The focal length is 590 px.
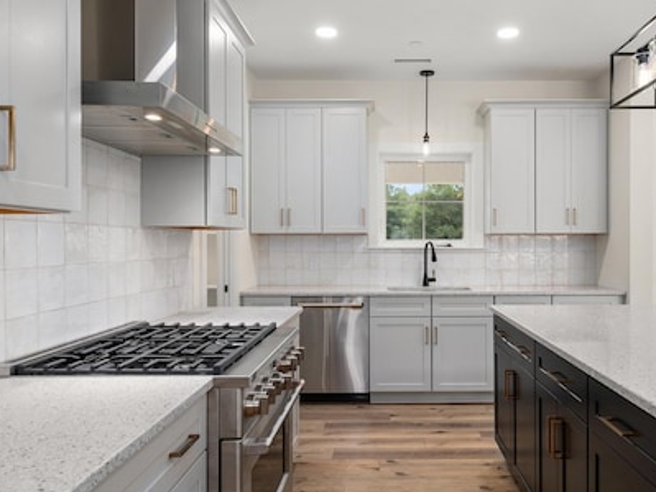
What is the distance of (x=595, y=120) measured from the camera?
183 inches

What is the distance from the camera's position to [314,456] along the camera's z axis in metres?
3.52

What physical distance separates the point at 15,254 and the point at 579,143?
416 cm

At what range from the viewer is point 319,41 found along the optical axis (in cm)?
418

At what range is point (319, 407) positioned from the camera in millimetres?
4565

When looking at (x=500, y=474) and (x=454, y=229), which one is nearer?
(x=500, y=474)

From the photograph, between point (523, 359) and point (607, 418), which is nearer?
point (607, 418)

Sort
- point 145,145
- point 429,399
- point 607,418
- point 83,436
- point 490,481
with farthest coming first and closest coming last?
point 429,399 > point 490,481 > point 145,145 > point 607,418 > point 83,436

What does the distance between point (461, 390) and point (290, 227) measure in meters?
1.90

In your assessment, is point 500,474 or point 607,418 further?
point 500,474

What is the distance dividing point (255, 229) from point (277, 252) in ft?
1.32

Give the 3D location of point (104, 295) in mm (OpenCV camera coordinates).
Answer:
(-907, 202, 2512)

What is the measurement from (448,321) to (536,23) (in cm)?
224

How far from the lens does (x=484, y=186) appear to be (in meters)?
5.01

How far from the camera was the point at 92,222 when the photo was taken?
7.96 feet

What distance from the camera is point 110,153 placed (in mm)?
2595

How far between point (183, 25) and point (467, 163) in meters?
3.14

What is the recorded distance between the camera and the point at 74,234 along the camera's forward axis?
2.30 meters

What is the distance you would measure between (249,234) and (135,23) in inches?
119

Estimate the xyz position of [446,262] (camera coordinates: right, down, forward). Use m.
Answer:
(1.06, 0.15, 5.11)

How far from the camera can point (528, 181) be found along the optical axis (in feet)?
15.4

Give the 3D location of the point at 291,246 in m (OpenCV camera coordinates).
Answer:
(-0.30, 0.00, 5.22)

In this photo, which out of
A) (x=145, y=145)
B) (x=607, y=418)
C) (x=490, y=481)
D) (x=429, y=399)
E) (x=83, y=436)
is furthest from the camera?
(x=429, y=399)
